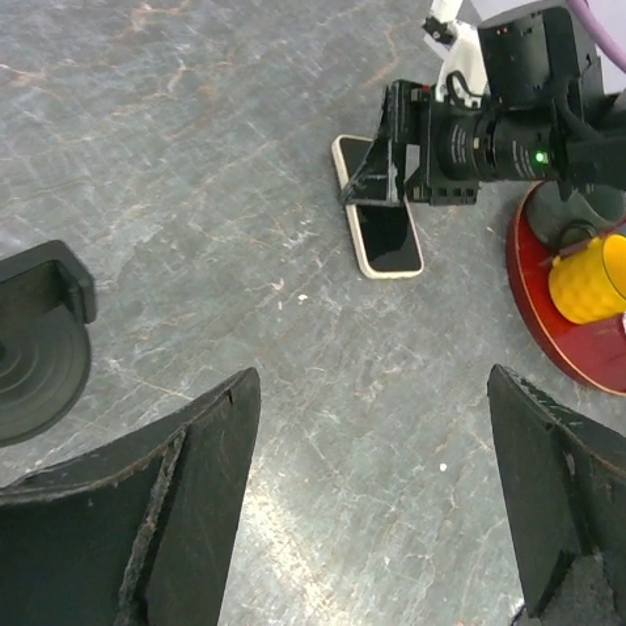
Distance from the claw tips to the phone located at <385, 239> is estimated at 15 in.
